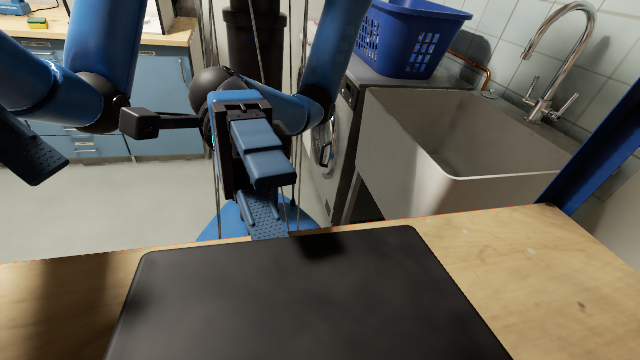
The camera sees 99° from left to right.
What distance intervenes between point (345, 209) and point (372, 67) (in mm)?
697

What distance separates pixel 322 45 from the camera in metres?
0.59

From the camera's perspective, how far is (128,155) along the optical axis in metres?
1.79

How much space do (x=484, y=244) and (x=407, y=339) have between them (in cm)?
29.1

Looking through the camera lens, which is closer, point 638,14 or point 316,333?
point 316,333

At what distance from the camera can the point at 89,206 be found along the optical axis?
153.0 centimetres

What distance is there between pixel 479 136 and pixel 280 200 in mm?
922

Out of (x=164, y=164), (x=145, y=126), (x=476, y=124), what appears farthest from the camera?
(x=164, y=164)

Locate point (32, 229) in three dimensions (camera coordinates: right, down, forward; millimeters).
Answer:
(-1434, 247, 1377)

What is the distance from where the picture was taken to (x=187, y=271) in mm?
170

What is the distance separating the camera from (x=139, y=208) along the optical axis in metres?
1.56

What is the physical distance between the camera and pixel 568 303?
0.32 meters

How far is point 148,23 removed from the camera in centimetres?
155.7

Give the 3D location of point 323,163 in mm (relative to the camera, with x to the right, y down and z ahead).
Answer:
(19, -92, 1532)

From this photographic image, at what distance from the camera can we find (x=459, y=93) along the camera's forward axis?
1170 millimetres

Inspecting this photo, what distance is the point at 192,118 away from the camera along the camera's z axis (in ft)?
0.92

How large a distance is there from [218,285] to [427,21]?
119.7cm

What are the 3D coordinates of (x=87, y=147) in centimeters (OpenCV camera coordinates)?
(-142.7, -20.0, 169.4)

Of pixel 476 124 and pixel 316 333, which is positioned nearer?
pixel 316 333

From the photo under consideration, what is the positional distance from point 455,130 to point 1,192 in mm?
2414

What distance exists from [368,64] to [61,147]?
1.85 m

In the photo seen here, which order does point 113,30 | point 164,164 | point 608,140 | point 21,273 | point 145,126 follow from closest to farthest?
1. point 145,126
2. point 21,273
3. point 608,140
4. point 113,30
5. point 164,164

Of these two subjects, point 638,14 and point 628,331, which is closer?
point 628,331
